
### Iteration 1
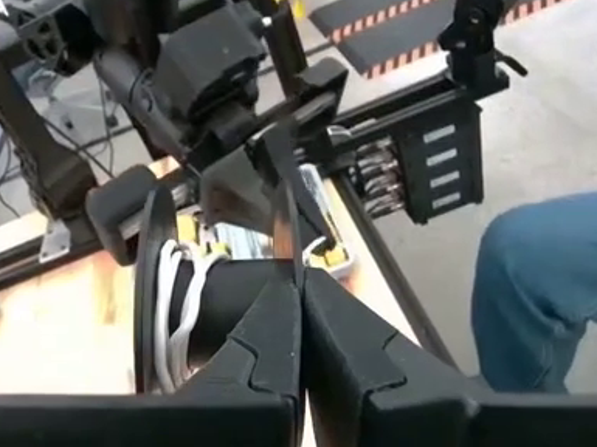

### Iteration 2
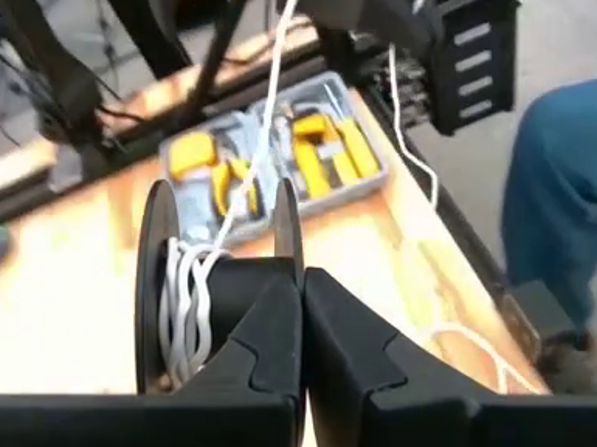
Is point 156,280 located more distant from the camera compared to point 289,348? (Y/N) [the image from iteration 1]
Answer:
Y.
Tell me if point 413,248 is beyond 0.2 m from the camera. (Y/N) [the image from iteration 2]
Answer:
Y.

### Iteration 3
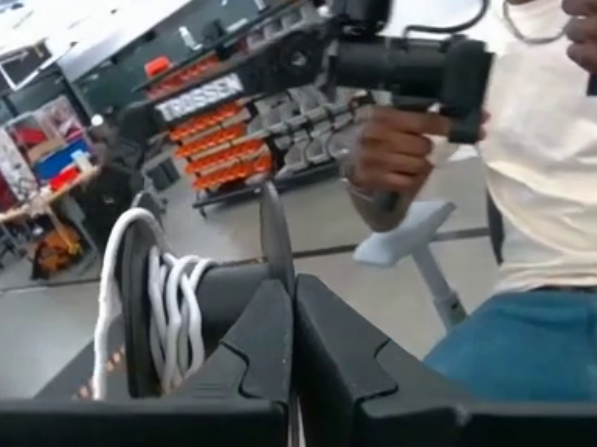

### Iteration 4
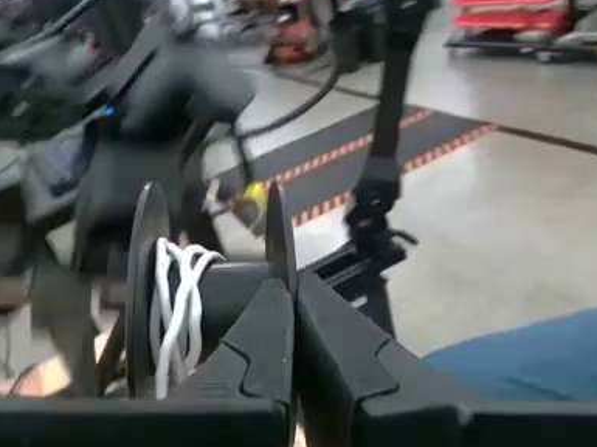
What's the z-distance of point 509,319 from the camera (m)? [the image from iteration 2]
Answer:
~0.404 m.
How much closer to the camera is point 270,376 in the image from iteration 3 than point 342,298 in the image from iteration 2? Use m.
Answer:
0.028 m.

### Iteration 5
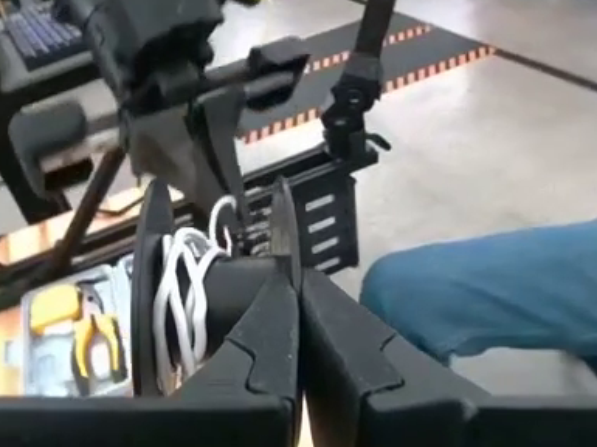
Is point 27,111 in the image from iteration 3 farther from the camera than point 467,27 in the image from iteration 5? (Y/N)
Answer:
Y.

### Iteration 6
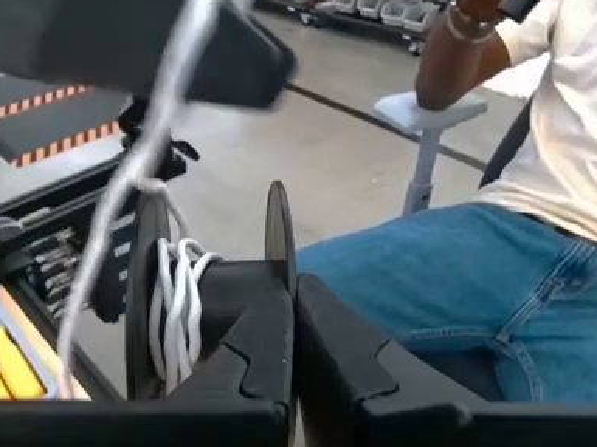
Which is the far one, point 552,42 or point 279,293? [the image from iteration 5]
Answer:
Point 552,42.
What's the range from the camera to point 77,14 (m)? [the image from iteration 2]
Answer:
~2.772 m.
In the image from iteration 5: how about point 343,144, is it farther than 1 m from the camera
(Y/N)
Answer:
N.
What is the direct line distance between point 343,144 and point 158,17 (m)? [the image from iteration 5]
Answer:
~0.541 m.
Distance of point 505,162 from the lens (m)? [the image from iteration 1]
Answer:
~1.706 m.
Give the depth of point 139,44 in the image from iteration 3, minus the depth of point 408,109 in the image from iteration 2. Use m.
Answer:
4.394 m.
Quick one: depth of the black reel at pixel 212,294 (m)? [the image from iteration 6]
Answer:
~0.126 m.
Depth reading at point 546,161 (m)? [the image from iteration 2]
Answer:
~0.640 m.
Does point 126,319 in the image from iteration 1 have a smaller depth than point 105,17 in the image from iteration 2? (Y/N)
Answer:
Y.
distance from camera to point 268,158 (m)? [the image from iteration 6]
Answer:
~2.189 m.
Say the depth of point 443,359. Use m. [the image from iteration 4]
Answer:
~0.744 m.
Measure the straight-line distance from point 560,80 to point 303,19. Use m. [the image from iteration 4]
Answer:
~2.502 m.
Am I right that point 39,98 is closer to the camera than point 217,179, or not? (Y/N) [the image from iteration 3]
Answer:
N.
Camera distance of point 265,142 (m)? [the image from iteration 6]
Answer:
~2.300 m.
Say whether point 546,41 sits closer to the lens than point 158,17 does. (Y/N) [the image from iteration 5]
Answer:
N.
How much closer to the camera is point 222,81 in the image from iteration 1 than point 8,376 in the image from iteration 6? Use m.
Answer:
0.135 m.
